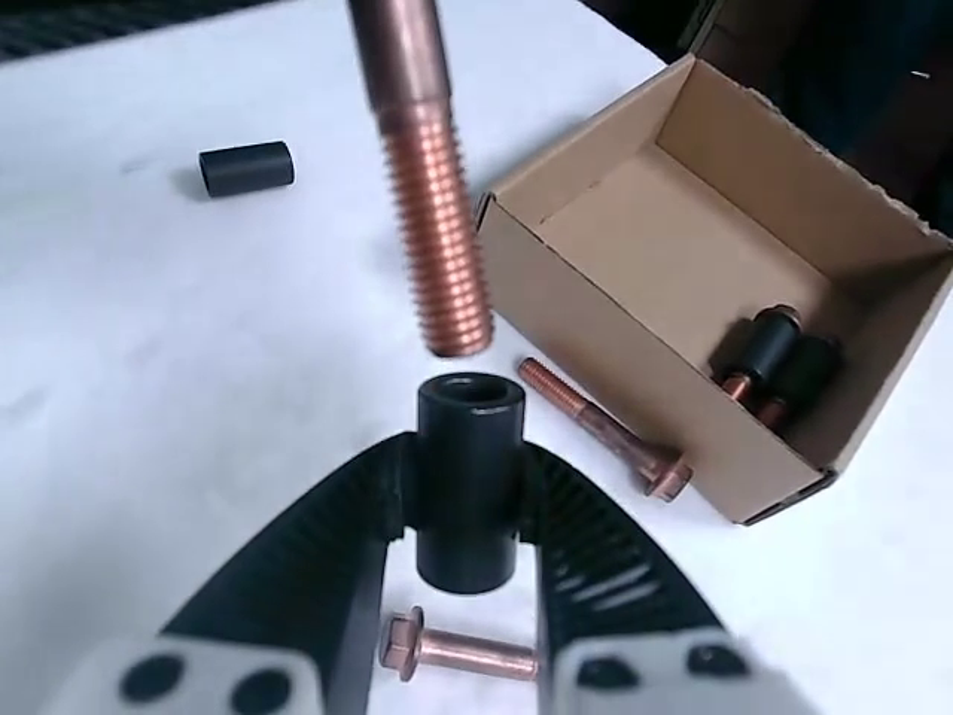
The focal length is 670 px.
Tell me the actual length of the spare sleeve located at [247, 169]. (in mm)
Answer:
36 mm.
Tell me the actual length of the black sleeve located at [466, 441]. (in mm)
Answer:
41 mm.
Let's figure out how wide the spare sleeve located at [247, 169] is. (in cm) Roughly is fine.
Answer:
2 cm.
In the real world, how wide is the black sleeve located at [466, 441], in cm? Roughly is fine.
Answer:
2 cm.
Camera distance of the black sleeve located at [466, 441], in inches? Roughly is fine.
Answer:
5 in.
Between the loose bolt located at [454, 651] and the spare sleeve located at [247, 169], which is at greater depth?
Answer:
The spare sleeve.
